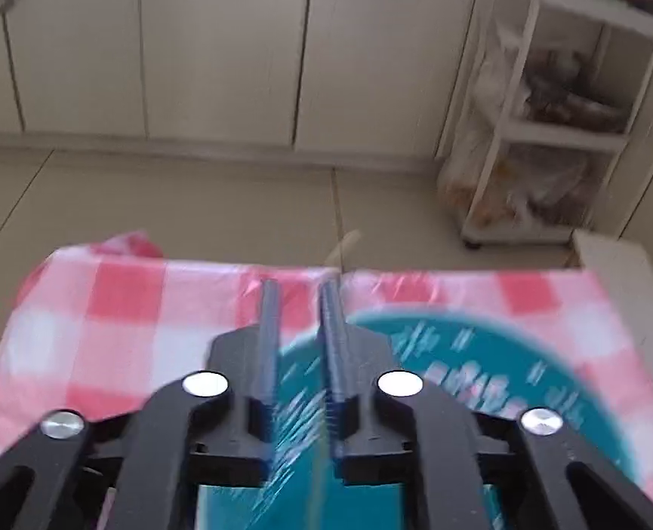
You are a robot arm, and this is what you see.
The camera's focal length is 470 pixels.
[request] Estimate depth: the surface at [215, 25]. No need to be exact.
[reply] 88 centimetres
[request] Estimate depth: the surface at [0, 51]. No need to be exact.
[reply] 85 centimetres
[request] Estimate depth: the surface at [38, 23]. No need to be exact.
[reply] 81 centimetres
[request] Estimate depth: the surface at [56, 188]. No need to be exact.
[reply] 101 centimetres
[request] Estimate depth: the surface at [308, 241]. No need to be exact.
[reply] 103 centimetres
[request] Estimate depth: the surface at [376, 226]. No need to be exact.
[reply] 109 centimetres
